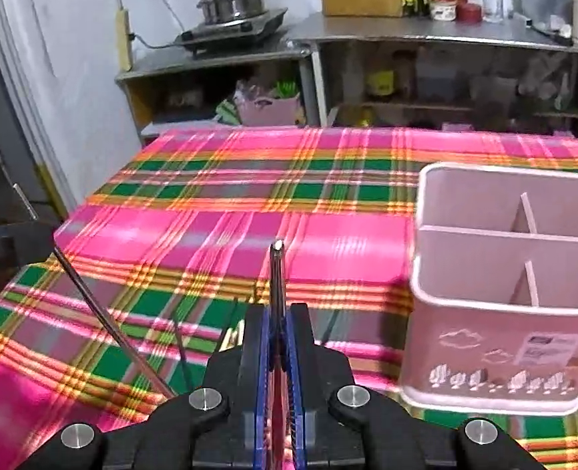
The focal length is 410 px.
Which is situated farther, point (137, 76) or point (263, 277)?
point (137, 76)

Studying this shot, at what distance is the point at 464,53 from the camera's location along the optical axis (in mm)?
1336

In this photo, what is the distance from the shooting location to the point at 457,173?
25.7cm

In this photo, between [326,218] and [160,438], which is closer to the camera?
[160,438]

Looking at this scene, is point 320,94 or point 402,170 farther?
point 320,94

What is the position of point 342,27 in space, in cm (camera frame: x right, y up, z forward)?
(18.2, 68.6, 123.6)

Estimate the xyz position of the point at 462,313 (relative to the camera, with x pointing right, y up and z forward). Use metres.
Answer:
(0.094, -0.043, 0.206)

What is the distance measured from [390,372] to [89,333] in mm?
282

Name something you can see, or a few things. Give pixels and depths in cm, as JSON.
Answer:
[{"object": "pink holder", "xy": [528, 294], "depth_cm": 21.0}]

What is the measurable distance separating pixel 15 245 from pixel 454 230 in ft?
0.762

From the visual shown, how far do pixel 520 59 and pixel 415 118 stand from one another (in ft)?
1.667

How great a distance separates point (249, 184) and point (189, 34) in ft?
3.201

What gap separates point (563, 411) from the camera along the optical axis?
23.3 cm

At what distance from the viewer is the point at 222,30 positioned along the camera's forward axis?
48.81 inches

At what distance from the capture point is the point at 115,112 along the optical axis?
1.404 metres

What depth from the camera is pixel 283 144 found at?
0.631 m

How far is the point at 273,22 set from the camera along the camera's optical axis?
4.400 ft

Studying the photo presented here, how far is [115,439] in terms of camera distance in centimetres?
7.0
